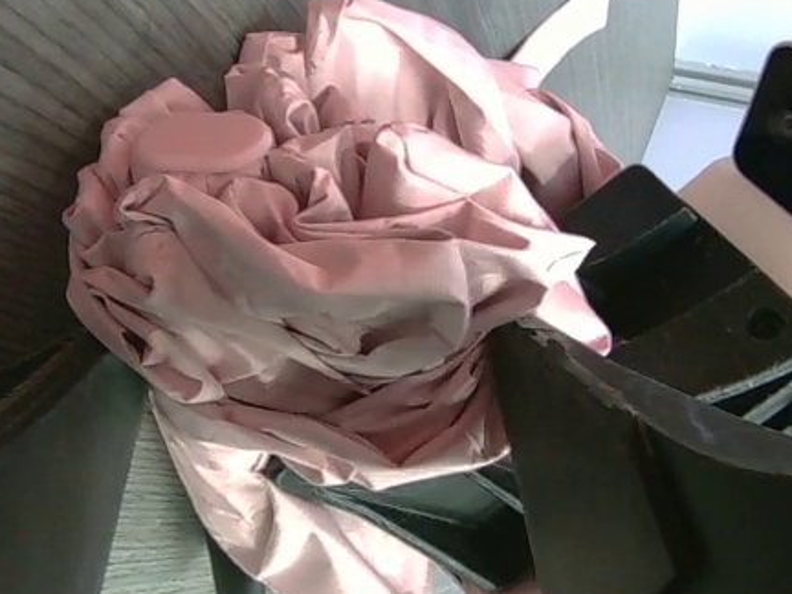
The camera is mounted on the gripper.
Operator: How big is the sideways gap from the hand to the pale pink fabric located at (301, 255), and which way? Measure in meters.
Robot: That's 0.002 metres to the left.
